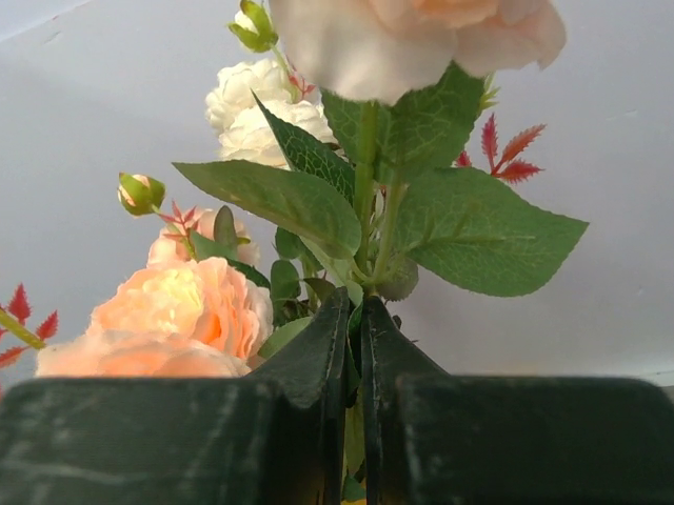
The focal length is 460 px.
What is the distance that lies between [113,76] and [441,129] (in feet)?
1.558

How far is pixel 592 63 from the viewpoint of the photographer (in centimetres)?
38.6

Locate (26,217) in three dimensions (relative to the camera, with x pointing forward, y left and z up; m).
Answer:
(0.600, 0.394, 0.045)

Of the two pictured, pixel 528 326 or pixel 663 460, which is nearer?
pixel 663 460

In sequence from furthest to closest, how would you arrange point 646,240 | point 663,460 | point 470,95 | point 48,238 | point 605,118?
point 48,238 → point 646,240 → point 605,118 → point 470,95 → point 663,460

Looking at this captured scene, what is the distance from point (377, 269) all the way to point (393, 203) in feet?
0.064

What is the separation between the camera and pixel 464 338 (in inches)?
22.47

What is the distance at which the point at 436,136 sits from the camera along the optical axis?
115 mm

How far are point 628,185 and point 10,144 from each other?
0.683 metres

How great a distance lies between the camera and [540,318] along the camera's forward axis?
0.534m

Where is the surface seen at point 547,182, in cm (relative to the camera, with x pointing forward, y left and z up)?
(45.0, -21.4, 7.1)

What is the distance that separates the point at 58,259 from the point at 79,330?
12.7 cm

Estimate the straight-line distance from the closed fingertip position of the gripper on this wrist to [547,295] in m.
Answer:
0.439

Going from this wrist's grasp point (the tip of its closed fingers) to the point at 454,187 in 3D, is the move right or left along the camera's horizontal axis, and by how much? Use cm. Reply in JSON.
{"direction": "right", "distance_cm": 2.4}

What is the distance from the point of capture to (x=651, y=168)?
0.422 m

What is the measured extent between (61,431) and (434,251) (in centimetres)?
10.2

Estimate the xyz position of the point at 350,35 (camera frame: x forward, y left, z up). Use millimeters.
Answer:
(83, -3, 40)

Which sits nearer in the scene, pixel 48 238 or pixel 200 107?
pixel 200 107

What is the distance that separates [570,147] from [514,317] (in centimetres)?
21.3

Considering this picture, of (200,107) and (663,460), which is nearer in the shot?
(663,460)

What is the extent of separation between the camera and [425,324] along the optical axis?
1.872 feet

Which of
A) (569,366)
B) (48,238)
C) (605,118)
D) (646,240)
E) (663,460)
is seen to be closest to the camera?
(663,460)

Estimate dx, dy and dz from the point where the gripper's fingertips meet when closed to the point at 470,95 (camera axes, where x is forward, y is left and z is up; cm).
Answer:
(-3.8, -2.7, 5.7)

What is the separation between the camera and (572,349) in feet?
1.800

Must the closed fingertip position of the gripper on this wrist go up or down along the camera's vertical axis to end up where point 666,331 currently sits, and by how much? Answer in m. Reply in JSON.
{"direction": "down", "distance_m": 0.077}

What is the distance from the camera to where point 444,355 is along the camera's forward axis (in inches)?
23.23

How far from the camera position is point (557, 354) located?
0.557 metres
